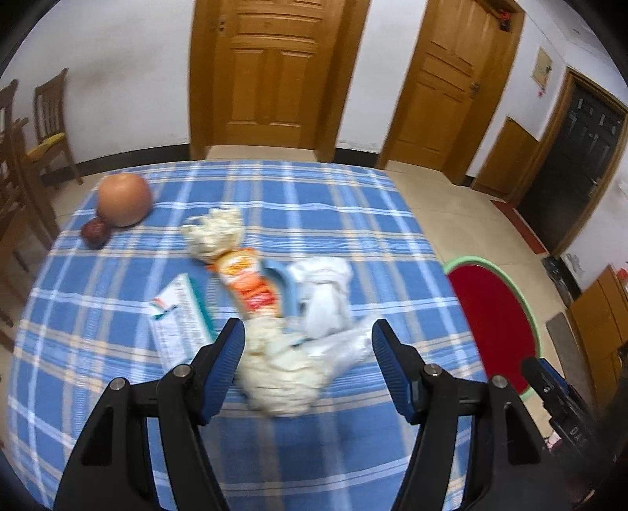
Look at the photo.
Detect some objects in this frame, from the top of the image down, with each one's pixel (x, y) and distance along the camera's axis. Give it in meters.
crumpled white cloth: [207, 237]; 0.198 m
orange snack packet: [240, 270]; 0.204 m
crumpled white cloth: [322, 282]; 0.191 m
clear plastic bag: [339, 352]; 0.161 m

